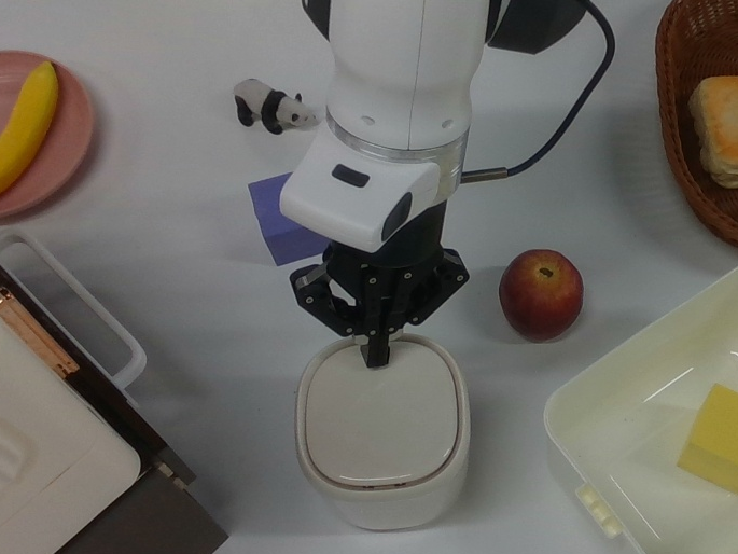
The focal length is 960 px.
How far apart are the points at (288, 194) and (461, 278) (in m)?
0.18
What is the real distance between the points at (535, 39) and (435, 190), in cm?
12.6
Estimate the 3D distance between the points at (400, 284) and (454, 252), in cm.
5.8
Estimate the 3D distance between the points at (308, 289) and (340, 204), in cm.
12.8
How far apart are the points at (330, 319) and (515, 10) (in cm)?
24.6
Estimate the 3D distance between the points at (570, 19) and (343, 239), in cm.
20.6
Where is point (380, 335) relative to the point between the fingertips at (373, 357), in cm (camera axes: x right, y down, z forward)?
1.0, -1.7, -3.0
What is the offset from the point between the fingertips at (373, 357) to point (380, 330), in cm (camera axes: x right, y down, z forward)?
1.0, -2.1, -2.9
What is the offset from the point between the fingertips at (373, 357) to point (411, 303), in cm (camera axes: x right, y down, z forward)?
3.2, -4.1, -2.9
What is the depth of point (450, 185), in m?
0.59
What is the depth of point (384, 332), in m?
0.71
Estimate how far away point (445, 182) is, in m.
0.58
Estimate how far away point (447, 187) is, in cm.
59.0
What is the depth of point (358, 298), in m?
0.67
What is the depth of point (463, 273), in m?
0.69
